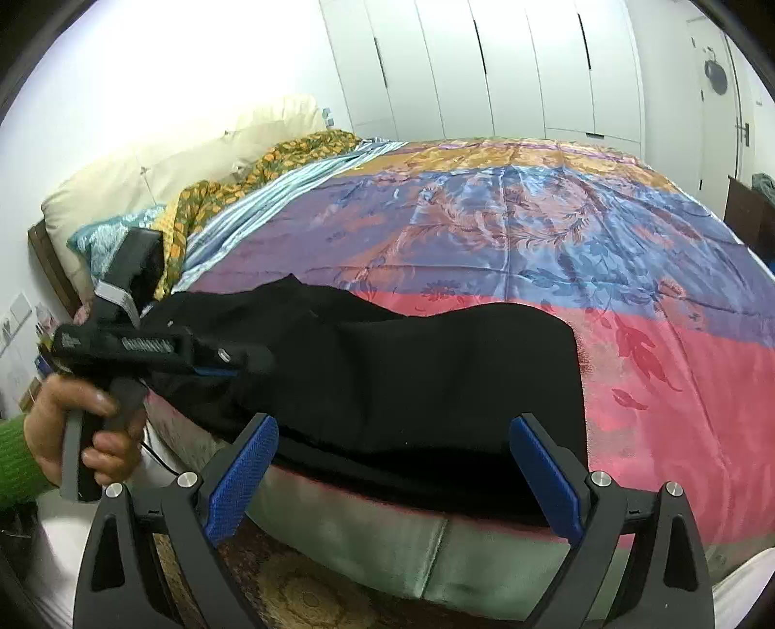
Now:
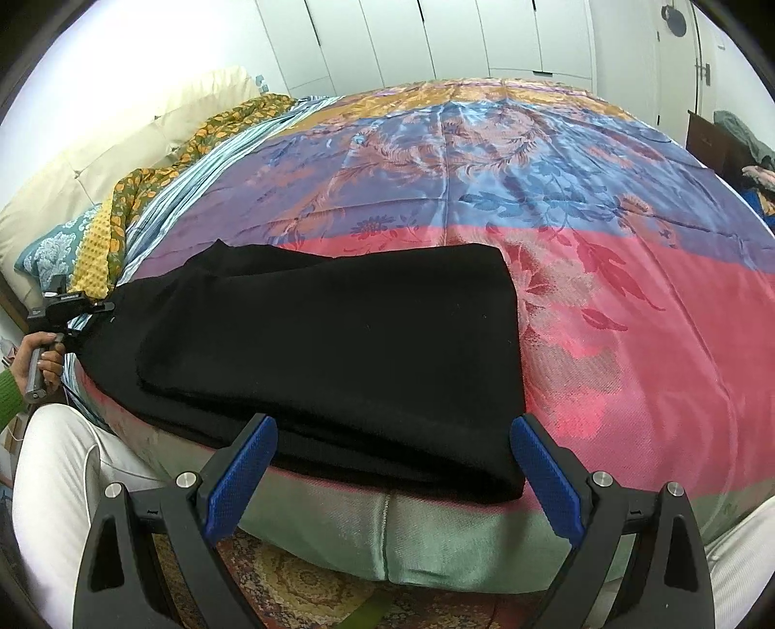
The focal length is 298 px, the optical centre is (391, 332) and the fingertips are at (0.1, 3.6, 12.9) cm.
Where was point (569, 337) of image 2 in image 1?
[600, 412]
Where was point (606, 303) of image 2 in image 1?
[633, 385]
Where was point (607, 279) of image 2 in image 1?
[636, 363]
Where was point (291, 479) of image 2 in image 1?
[354, 499]
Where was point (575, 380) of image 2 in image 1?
[600, 448]
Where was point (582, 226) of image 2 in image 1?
[623, 309]
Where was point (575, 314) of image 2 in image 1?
[606, 392]
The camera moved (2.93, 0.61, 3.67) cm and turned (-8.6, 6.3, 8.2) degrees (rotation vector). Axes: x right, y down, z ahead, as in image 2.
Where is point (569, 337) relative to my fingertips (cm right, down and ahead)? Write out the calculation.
Same point in image 1: (600, 412)
Lens distortion: too large to triangulate
Estimated depth ≈ 15.5 cm
Right of the camera ≈ 10.6 cm
Down from the camera ≈ 0.4 cm
From the fingertips = (right, down, depth) - fingertips = (10.6, 0.4, 15.5) - (0.1, 3.6, 12.9) = (10.5, -3.2, 2.6) cm
Between the fingers? no
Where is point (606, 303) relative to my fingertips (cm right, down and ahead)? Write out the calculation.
Same point in image 1: (633, 385)
Lens distortion: too large to triangulate
Estimated depth ≈ 16.6 cm
Right of the camera ≈ 14.9 cm
Down from the camera ≈ -2.0 cm
From the fingertips = (right, down, depth) - fingertips = (14.9, -2.0, 16.6) - (0.1, 3.6, 12.9) = (14.8, -5.6, 3.7) cm
Between the fingers? no
